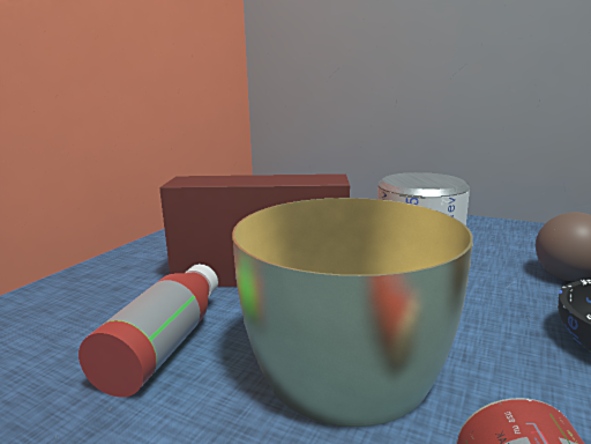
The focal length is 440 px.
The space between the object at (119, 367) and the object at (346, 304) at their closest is 5 cm.
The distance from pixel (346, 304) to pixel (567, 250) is 29 cm.
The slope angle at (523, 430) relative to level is 15°.
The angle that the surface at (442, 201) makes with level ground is 89°.
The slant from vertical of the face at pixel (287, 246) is 4°.
